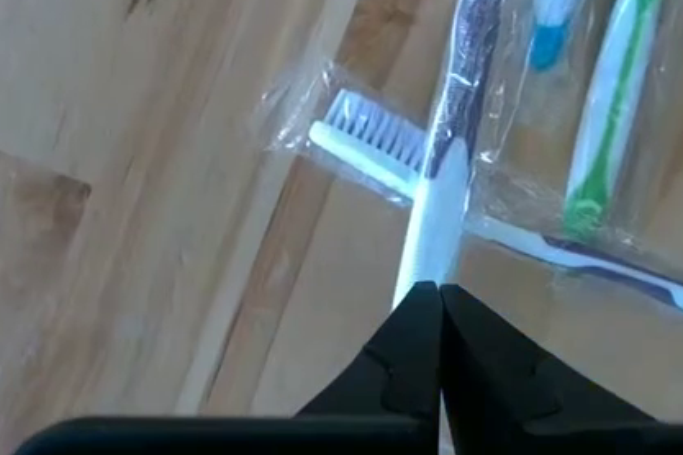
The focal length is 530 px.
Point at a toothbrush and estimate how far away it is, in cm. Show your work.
Position in the image: (615, 92)
Edge pixels: (594, 69), (642, 82)
Span in the image = √((642 - 594)² + (82 - 69)²) = 50 px
Actual span ≈ 1.5 cm
Depth = focal length · actual span / span in the image = 530 · 1.5 / 50 = 15.9 cm
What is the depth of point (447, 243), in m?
0.135
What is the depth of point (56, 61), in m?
0.126
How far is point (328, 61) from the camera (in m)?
0.138
